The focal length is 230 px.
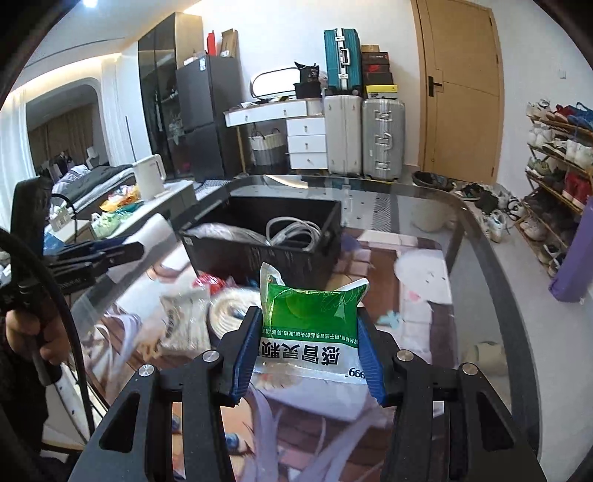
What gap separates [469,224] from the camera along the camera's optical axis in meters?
0.39

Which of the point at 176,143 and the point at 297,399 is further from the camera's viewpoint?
the point at 176,143

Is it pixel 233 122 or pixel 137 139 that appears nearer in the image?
pixel 233 122

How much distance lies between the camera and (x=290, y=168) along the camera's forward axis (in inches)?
83.24

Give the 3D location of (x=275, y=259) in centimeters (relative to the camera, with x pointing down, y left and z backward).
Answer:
(0.2, 3.2, -22.4)

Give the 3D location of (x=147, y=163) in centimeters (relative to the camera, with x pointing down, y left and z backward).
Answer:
(-47.8, 81.7, -87.9)

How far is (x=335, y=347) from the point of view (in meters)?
0.10

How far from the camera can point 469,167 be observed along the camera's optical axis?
1771 millimetres

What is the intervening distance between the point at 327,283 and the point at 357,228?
0.498ft

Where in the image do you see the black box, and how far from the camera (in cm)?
(259, 252), 22.5 cm

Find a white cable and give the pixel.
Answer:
(292,231)

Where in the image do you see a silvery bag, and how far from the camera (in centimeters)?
(218, 231), 25.2 centimeters

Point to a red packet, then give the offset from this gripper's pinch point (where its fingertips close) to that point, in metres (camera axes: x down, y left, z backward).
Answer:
(211, 281), offset (-0.009, 0.114, -0.120)

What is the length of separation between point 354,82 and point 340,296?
1930mm

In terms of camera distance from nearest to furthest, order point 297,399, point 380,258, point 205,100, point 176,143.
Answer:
1. point 297,399
2. point 380,258
3. point 205,100
4. point 176,143

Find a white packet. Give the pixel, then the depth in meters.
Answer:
(181,322), 0.209 meters

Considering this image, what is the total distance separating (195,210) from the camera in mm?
527

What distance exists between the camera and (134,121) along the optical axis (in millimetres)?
2076

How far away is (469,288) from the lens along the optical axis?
0.801ft

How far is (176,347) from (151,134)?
10.836ft

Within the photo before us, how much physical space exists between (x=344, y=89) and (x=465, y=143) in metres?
1.30

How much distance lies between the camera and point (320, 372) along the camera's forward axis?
0.10m

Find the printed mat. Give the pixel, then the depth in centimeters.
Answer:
(407, 322), 21.7 centimeters
